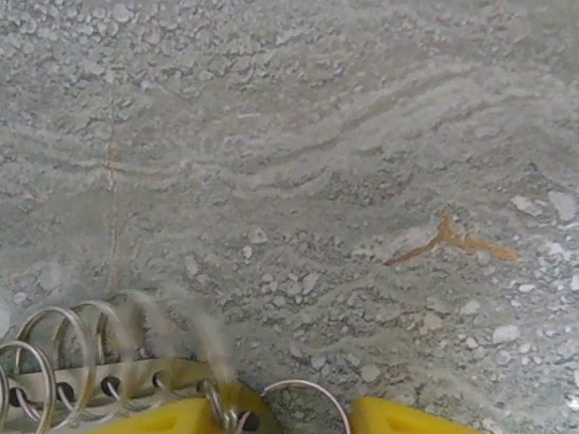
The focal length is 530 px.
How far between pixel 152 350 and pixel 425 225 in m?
0.056

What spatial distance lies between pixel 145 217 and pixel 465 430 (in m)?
0.065

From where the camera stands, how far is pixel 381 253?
0.093 meters

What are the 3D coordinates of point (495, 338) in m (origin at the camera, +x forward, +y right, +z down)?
(0.092, 0.036, 0.021)

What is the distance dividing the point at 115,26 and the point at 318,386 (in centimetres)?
7.6

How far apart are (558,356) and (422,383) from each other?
2.3 centimetres

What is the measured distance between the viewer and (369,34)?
90mm

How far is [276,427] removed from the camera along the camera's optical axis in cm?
9.7

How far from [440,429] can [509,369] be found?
0.023 m

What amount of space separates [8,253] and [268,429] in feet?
0.201

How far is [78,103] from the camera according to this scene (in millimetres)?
97

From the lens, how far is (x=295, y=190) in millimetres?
94

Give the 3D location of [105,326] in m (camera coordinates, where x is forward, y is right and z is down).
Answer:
(0.100, -0.036, 0.021)

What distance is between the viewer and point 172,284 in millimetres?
98

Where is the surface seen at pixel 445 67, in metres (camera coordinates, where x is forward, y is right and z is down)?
(0.089, 0.026, -0.025)

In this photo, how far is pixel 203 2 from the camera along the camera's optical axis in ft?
0.306

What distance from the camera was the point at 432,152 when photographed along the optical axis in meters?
0.091

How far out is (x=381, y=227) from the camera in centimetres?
9.3
